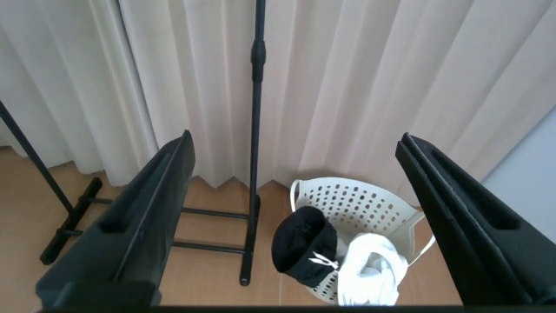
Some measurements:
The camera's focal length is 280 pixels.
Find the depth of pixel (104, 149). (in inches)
The depth is 46.0 in.
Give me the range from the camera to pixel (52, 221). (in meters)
Maybe 1.173 m.
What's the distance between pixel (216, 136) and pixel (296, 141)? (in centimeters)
Just about 32.5 cm.
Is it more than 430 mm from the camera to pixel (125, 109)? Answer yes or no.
Yes.
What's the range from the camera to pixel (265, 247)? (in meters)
1.188 m.
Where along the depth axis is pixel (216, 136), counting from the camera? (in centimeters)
Its depth is about 115.0 cm.
